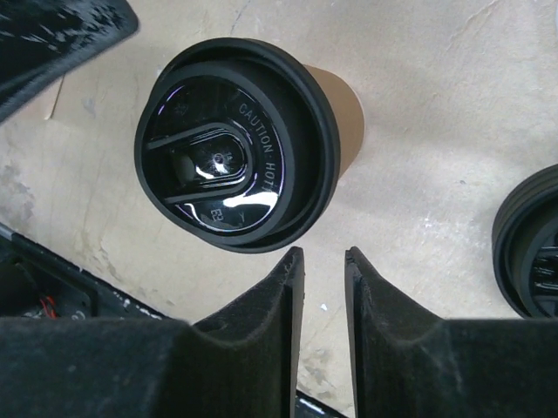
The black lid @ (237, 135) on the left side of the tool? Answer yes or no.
Yes.

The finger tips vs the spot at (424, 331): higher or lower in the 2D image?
Higher.

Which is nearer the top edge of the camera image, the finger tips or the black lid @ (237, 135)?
The black lid @ (237, 135).

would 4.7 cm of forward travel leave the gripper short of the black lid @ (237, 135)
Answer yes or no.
No.

